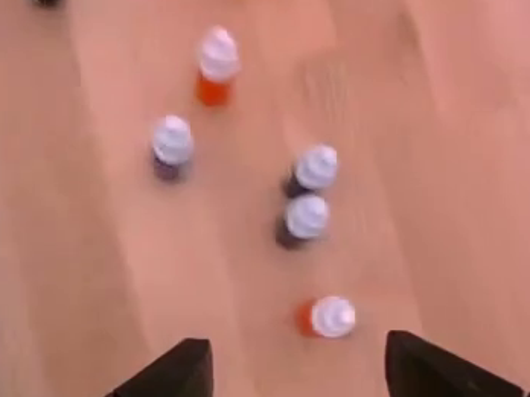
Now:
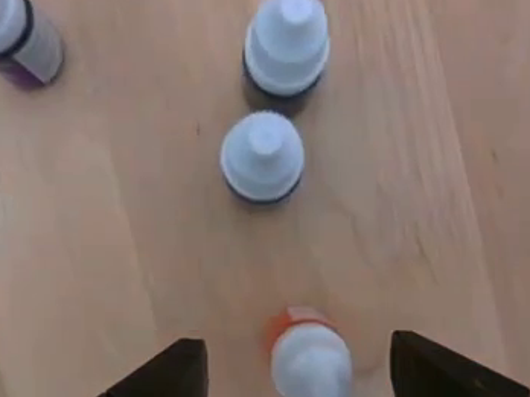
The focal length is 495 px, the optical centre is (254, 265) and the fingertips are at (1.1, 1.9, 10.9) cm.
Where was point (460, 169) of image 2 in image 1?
[392, 229]
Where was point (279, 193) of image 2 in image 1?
[317, 234]
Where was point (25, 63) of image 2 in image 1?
[180, 169]
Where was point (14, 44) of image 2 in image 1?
[184, 161]
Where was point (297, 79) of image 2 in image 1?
[325, 182]
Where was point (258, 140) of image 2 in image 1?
[312, 208]
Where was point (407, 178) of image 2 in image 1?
[365, 234]
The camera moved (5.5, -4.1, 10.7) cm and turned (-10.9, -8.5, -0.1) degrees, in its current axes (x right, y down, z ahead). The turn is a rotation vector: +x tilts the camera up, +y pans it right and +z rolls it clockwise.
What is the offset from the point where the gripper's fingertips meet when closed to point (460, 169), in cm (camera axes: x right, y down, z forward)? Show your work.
Same point in image 1: (392, 229)
Lens distortion: small
With the camera's turn undone = (392, 229) rotated by (10.9, 8.5, 0.1) degrees = (482, 127)
Disparity in y = 127 − 169 = -42 px
Pixels from centre = 127 − 265 = -138 px
Depth = (focal length × move down − pixels from centre × move ahead) ÷ disparity = (495 × (-4.1) − (-138) × 10.7) ÷ (-42) = (-2029.5 − (-1476.6)) ÷ (-42) = -552.9 ÷ (-42) = 13.2 cm
Right of the camera = (x − centre x) × depth ÷ focal length = (460 − 254) × 13.2 ÷ 495 = 5.5 cm
Down from the camera = (y − centre y) × depth ÷ focal length = (169 − 265) × 13.2 ÷ 495 = -2.6 cm
Offset = (right, down, depth) − fingertips = (5.5, -2.6, 13.2) − (1.1, 1.9, 10.9) = (4.4, -4.5, 2.3) cm
Between the fingers? no
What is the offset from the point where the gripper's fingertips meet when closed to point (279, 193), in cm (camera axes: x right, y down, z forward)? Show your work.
Same point in image 1: (317, 234)
Lens distortion: small
With the camera's turn undone = (317, 234) rotated by (10.9, 8.5, 0.1) degrees = (397, 135)
Disparity in x = 397 − 279 = 118 px
Pixels from centre = 397 − 254 = 143 px
Depth = (focal length × move right − pixels from centre × move ahead) ÷ disparity = (495 × 5.5 − 143 × 10.7) ÷ 118 = (2722.5 − 1530.1) ÷ 118 = 1192.4 ÷ 118 = 10.1 cm
Right of the camera = (x − centre x) × depth ÷ focal length = (279 − 254) × 10.1 ÷ 495 = 0.5 cm
Down from the camera = (y − centre y) × depth ÷ focal length = (193 − 265) × 10.1 ÷ 495 = -1.5 cm
Offset = (right, down, depth) − fingertips = (0.5, -1.5, 10.1) − (1.1, 1.9, 10.9) = (-0.6, -3.4, -0.8) cm
Between the fingers? no
